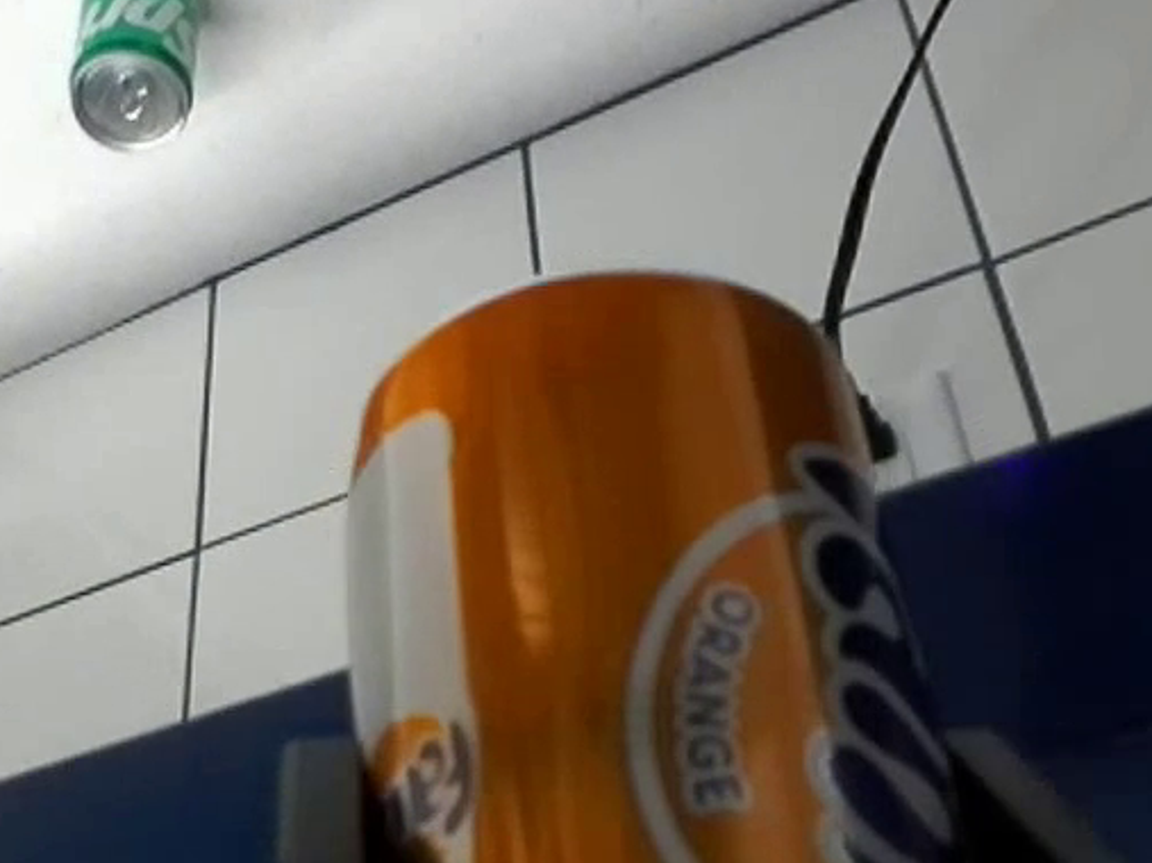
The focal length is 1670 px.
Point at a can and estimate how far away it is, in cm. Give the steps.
Pixel: (580, 600)
Endpoints: (391, 824), (931, 699)
Size in pixels = sqrt((931 - 391)^2 + (824 - 699)^2) = 554 px
True size ≈ 4.9 cm
Distance from the camera = focal length * true size / size in pixels = 1670 * 4.9 / 554 = 14.8 cm
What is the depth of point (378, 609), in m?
0.161
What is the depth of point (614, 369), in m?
0.158
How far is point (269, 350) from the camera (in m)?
0.911
